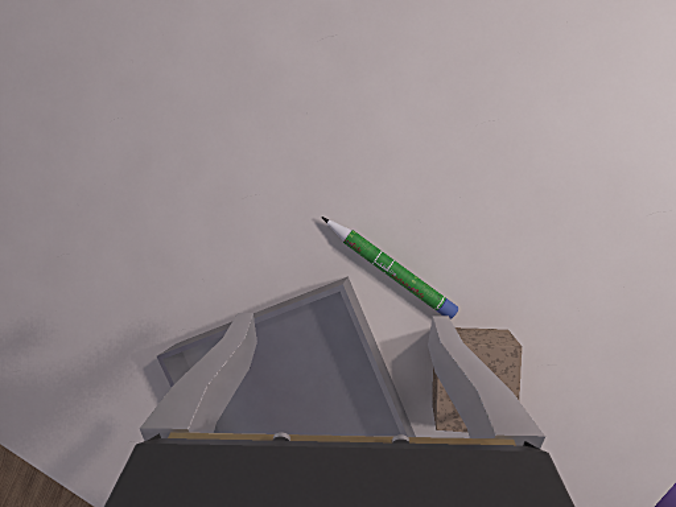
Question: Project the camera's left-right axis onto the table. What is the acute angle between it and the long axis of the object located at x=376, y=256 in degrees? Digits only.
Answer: 35

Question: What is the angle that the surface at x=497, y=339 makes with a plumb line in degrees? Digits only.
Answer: 1

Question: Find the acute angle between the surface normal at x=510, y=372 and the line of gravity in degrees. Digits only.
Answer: 0

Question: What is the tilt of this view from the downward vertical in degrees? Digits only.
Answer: 13

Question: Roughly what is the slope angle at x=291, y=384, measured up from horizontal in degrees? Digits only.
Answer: 0

